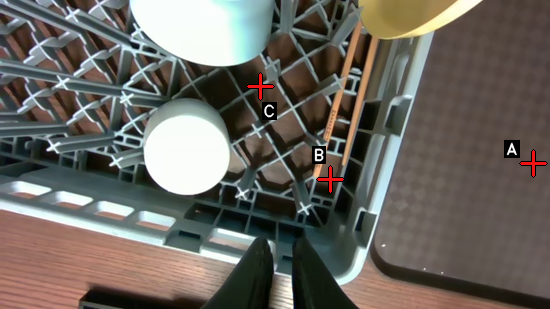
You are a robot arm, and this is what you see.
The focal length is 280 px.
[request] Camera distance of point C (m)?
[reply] 0.295
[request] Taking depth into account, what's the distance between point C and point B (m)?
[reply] 0.129
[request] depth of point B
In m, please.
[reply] 0.317
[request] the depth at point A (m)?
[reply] 0.316
